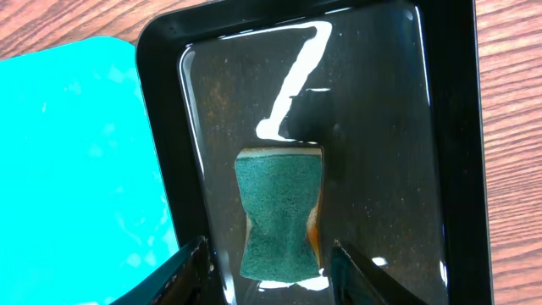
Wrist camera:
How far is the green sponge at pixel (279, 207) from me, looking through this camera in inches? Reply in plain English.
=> The camera sees the green sponge at pixel (279, 207) at a depth of 7.1 in.
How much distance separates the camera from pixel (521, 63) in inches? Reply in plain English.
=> Measured from the camera, pixel (521, 63) is 6.8 in away.
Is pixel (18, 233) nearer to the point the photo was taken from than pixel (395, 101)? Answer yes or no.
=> No
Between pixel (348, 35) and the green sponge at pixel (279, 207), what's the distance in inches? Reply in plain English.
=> The segment joining pixel (348, 35) and the green sponge at pixel (279, 207) has a length of 4.8 in.
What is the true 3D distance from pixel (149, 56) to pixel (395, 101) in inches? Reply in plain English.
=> The 3D distance between pixel (149, 56) and pixel (395, 101) comes to 6.4 in.
